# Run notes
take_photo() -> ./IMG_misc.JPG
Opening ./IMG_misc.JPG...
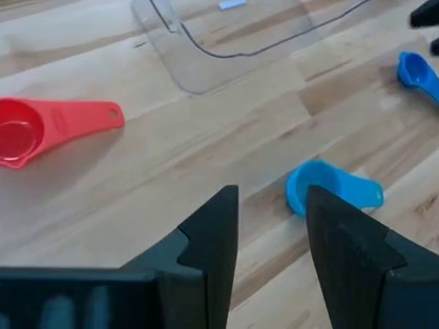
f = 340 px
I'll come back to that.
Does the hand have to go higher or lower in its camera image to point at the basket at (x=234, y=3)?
up
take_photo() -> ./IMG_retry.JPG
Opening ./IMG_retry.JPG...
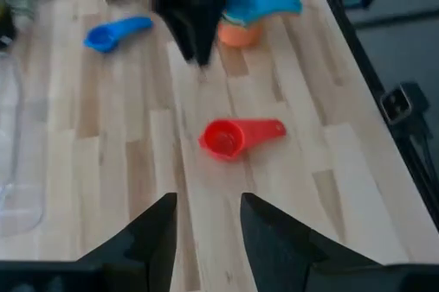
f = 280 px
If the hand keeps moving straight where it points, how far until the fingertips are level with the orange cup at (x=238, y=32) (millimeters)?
roughly 418 millimeters
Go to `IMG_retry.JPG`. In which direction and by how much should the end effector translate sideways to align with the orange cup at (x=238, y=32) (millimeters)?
74 millimeters to the right
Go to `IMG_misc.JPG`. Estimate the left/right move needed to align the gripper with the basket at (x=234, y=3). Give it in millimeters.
27 millimeters to the left
